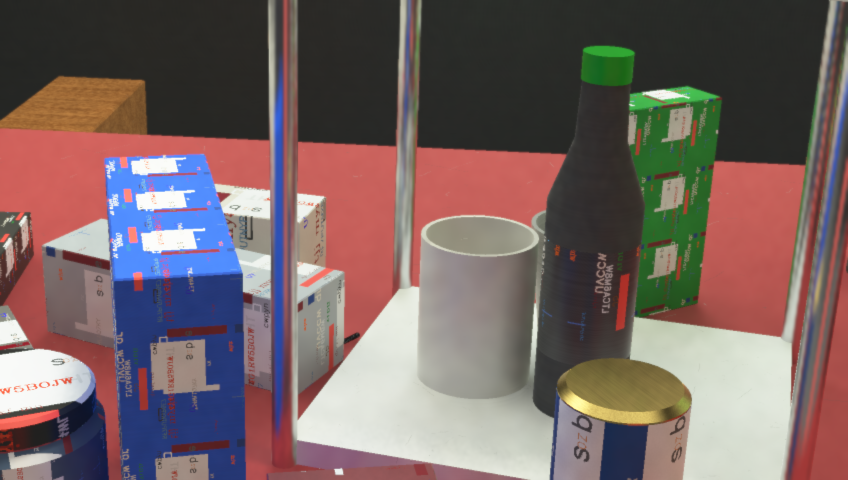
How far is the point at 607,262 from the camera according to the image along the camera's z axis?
781mm

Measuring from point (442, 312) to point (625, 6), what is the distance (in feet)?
8.967

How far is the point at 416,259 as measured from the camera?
1120 millimetres

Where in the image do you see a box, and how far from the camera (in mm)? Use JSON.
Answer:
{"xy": [175, 321], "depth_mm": 555}

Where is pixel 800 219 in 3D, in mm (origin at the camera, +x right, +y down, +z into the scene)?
(265, -14, 916)

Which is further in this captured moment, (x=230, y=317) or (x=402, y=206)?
(x=402, y=206)

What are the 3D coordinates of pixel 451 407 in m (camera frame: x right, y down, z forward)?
(0.018, 0.107, 0.833)

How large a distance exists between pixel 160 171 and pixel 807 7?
9.918ft

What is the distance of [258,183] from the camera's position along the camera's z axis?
129.9 cm

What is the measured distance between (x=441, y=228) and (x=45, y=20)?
2877 mm

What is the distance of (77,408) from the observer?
1.934 feet

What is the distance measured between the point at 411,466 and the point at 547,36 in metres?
2.852

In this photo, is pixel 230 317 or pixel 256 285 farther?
pixel 256 285

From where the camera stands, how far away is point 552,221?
0.790 m

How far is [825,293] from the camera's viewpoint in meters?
0.663

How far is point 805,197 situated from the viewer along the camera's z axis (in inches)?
35.76

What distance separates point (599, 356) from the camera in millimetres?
803

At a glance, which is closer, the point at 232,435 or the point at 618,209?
the point at 232,435
